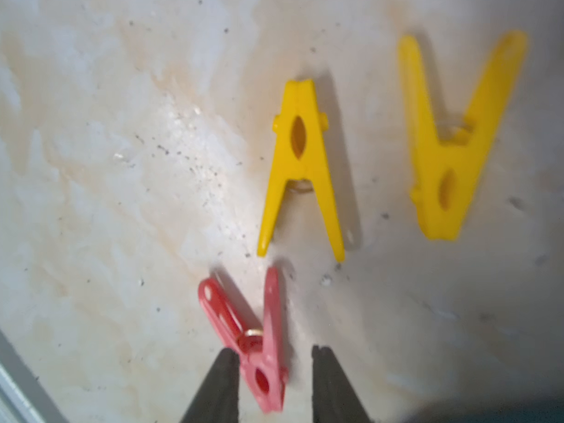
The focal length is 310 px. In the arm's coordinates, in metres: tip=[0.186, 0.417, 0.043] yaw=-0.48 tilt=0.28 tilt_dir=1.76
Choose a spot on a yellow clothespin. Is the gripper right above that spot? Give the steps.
Yellow clothespin: pixel (300, 153)
Spot straight below the gripper: (291, 299)
Gap right in the image ≈ 0.004 m
Gap up in the image ≈ 0.054 m
Image right, in the arm's axes = (cos(yaw), sin(yaw)) = (cos(-0.48), sin(-0.48)) = (0.887, -0.462)
Image up, in the arm's axes = (-sin(yaw), cos(yaw)) = (0.462, 0.887)
Move = gap right × image right + gap up × image up = 0.004 × (0.887, -0.462) + 0.054 × (0.462, 0.887) = (0.028, 0.046) m
Goal = tip + move = (0.186, 0.417) + (0.028, 0.046) = (0.214, 0.463) m
Distance to move = √(0.028² + 0.046²) = 0.054 m
Lined up (within 0.02 m)? 0.054 ≥ 0.02, so no
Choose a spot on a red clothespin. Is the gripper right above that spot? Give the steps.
Red clothespin: pixel (254, 343)
Spot straight below the gripper: (291, 299)
Gap right in the image ≈ -0.013 m
Gap up in the image ≈ -0.018 m
Image right, in the arm's axes = (cos(yaw), sin(yaw)) = (cos(-0.48), sin(-0.48)) = (0.887, -0.462)
Image up, in the arm's axes = (-sin(yaw), cos(yaw)) = (0.462, 0.887)
Move = gap right × image right + gap up × image up = -0.013 × (0.887, -0.462) + (-0.018) × (0.462, 0.887) = (-0.020, -0.010) m
Goal = tip + move = (0.186, 0.417) + (-0.020, -0.010) = (0.166, 0.407) m
Distance to move = √((-0.020)² + (-0.010)²) = 0.022 m
Lined up (within 0.02 m)? 0.022 ≥ 0.02, so no
